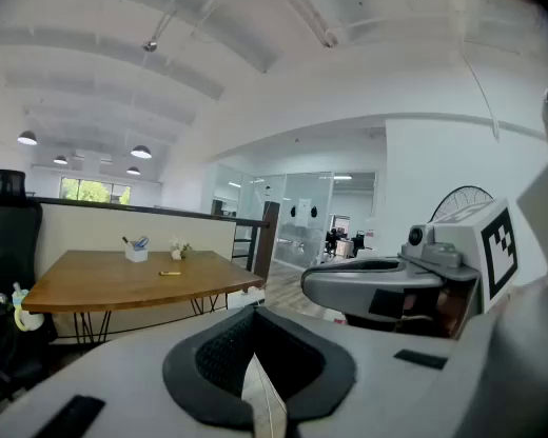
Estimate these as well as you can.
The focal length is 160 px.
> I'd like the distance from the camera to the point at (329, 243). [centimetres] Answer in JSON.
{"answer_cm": 404.2}
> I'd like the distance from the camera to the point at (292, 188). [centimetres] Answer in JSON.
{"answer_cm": 404.9}
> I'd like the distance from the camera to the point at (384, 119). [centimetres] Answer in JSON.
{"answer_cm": 128.9}
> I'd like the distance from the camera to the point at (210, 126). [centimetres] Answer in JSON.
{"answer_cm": 319.1}
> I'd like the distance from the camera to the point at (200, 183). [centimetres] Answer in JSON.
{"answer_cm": 350.5}
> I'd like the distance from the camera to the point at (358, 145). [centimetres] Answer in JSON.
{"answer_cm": 314.4}
